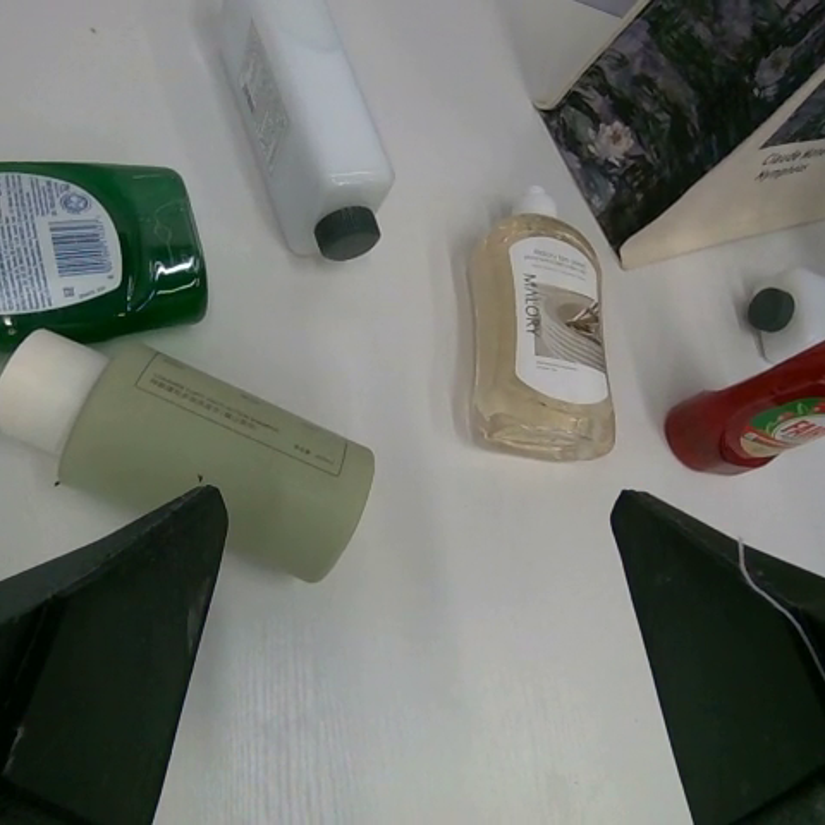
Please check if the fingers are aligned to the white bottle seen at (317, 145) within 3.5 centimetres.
no
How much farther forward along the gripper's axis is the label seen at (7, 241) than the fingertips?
16.2 centimetres
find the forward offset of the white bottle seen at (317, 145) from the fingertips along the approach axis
25.1 centimetres
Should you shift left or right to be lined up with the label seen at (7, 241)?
left
